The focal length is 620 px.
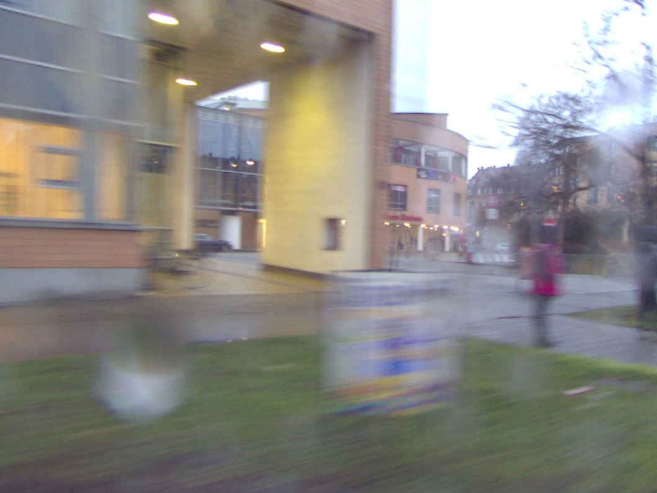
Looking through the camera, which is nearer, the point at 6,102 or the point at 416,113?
the point at 416,113

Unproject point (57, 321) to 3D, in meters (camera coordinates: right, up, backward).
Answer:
(-3.90, -1.04, -8.98)

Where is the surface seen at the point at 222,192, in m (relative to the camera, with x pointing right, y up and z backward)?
(-9.32, 4.60, -55.11)

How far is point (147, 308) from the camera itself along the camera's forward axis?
10.6 metres

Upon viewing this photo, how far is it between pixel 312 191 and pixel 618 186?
20.3 m

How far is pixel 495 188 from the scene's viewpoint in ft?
103

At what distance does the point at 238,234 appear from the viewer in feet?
177

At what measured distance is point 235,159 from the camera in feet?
175

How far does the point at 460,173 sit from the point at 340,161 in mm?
51861

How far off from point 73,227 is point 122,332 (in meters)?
4.03

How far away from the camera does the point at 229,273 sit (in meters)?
18.1

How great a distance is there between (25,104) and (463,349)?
852 cm

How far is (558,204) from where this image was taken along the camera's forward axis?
111ft

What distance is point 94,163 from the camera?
11843 millimetres

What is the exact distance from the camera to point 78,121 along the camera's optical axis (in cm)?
1149

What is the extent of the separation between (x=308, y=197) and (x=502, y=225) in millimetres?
15685

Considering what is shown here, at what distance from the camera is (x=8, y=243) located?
35.7 ft

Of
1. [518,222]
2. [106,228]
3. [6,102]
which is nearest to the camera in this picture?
[6,102]

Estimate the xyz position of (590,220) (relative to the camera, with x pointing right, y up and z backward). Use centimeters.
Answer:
(1610, 153, -3749)

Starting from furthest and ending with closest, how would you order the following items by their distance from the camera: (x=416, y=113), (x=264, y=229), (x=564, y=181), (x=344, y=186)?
(x=564, y=181), (x=264, y=229), (x=344, y=186), (x=416, y=113)

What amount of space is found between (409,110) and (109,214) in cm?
980

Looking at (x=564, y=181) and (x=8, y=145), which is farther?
(x=564, y=181)

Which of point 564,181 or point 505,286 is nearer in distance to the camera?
point 505,286
